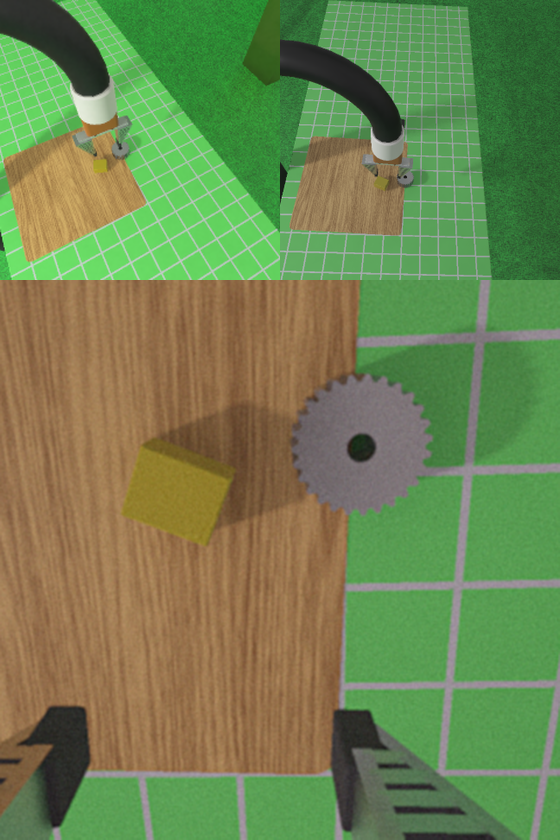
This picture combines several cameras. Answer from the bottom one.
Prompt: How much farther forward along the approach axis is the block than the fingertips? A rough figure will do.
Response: 97 mm

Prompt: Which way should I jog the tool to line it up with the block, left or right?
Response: left

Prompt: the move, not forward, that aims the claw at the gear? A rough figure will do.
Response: 48 mm right, 44 mm up

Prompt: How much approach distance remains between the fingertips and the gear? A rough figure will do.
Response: 93 mm

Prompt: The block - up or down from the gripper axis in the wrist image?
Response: up

